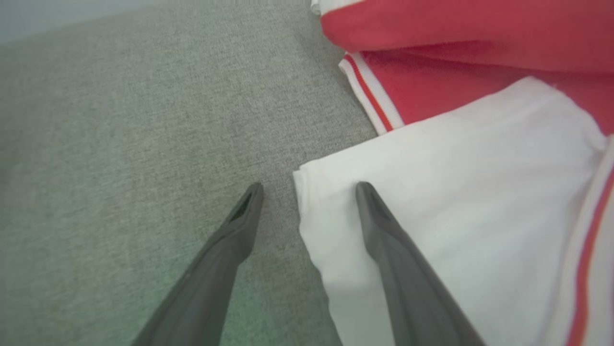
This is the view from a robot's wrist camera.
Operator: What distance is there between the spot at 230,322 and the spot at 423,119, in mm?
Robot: Around 123 mm
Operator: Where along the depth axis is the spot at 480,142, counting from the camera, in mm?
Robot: Around 109 mm
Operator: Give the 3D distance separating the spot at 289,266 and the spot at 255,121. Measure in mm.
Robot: Around 70 mm
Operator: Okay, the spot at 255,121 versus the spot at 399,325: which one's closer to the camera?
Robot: The spot at 399,325
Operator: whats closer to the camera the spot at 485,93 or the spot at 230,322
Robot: The spot at 230,322
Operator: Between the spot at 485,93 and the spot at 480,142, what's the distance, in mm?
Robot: Around 28 mm
